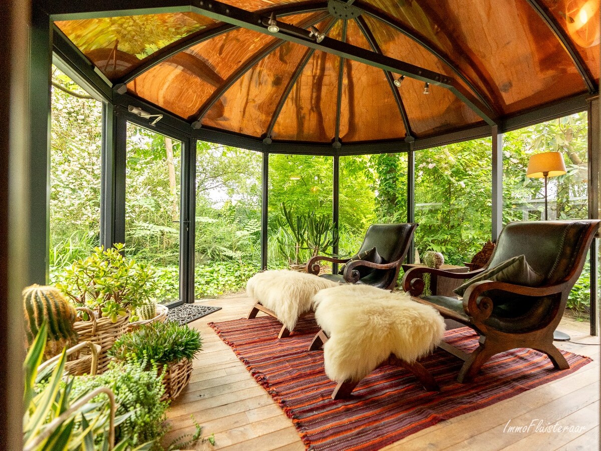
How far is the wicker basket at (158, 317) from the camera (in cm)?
205.5
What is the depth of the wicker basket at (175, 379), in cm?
163.6
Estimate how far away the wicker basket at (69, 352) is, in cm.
137.0
